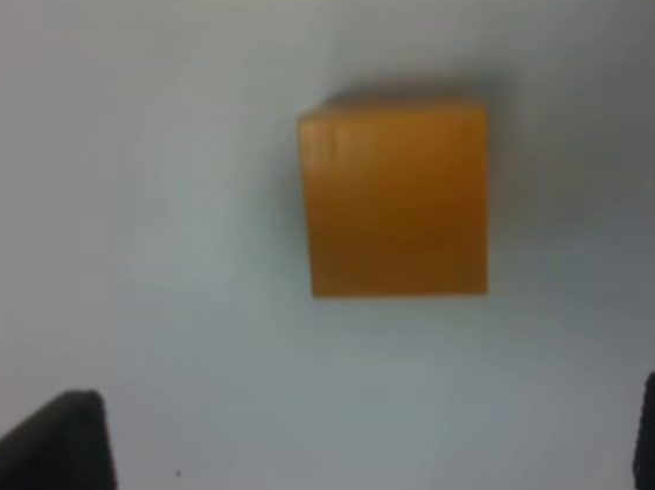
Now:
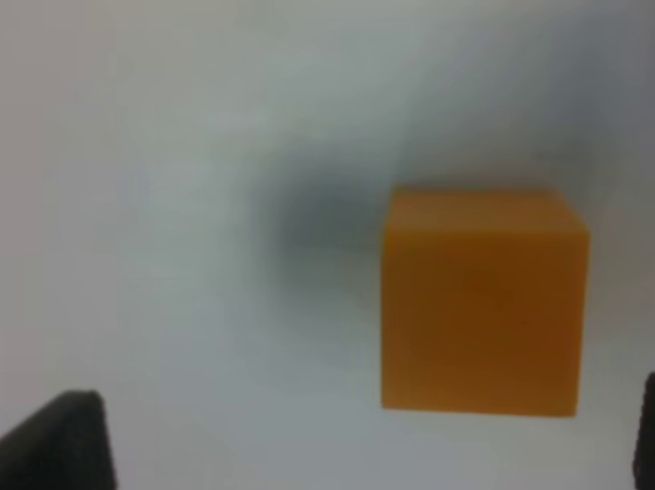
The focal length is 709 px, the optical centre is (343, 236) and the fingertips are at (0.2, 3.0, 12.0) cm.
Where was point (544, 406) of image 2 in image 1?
[459, 282]
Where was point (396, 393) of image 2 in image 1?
[325, 282]
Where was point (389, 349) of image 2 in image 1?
[316, 242]
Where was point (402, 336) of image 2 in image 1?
[327, 229]
